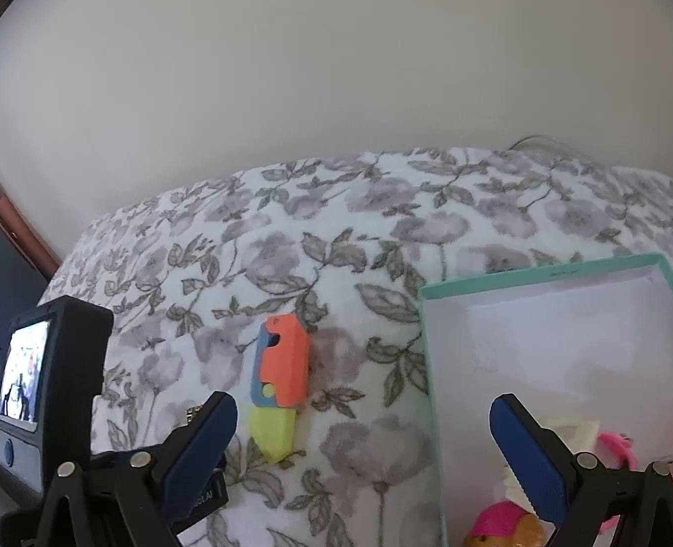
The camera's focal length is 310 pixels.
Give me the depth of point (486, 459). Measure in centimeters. 14.0 centimeters
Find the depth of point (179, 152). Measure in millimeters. 492 millimeters
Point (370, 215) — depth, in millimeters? 304 millimeters
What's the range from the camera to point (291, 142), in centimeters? 43.9 centimeters
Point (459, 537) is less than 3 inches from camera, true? No
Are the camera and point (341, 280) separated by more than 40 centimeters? No
